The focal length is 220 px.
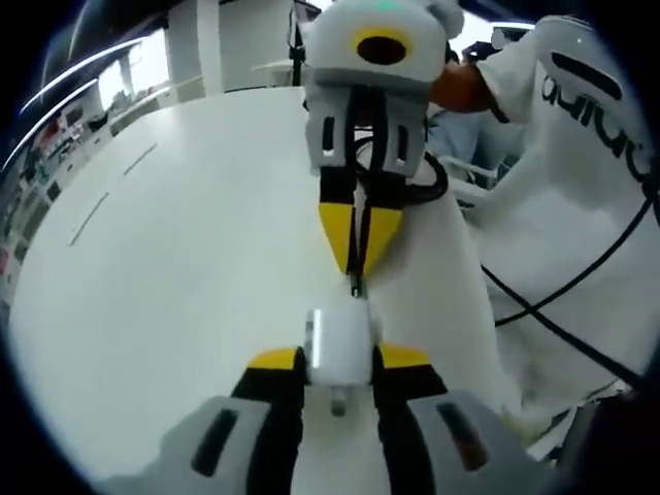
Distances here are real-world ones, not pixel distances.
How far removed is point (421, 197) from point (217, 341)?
0.23 metres

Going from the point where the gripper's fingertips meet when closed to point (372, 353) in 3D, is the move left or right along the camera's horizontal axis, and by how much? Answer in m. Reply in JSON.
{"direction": "right", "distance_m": 0.022}

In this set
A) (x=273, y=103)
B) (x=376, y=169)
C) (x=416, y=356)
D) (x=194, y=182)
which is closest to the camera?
(x=416, y=356)

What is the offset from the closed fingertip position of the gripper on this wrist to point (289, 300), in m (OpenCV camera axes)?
(-0.029, -0.013, 0.021)

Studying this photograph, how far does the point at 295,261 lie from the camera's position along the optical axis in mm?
166

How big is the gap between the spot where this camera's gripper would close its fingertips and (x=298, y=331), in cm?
2.3

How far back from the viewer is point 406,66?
0.270ft

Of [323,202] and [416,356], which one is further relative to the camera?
[323,202]

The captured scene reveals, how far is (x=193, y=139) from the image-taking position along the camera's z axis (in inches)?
12.60

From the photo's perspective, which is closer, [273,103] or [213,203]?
[213,203]

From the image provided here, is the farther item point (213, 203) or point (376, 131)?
point (213, 203)

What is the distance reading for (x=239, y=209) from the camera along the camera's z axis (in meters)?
0.20

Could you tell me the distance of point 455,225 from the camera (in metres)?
0.20

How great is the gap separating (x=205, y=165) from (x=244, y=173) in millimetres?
81

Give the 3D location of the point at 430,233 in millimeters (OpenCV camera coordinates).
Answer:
(91, -13, 192)

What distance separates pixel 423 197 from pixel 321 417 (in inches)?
8.61

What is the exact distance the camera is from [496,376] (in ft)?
0.35

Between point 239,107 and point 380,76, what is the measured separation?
1.679 ft

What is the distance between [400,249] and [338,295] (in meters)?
0.07

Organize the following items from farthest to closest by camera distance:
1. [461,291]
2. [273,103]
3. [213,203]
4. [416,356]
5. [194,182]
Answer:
[273,103] → [194,182] → [213,203] → [461,291] → [416,356]

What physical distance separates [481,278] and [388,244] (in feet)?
0.31

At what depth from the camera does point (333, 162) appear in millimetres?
128

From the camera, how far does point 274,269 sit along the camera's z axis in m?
0.16

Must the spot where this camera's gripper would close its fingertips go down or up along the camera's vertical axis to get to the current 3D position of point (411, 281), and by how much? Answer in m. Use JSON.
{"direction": "up", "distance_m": 0.024}

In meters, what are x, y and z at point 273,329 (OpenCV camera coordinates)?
(-0.040, 0.054, 0.132)

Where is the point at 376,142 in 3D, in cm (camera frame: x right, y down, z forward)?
(3.0, -7.3, 13.8)

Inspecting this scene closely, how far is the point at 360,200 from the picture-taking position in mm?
213
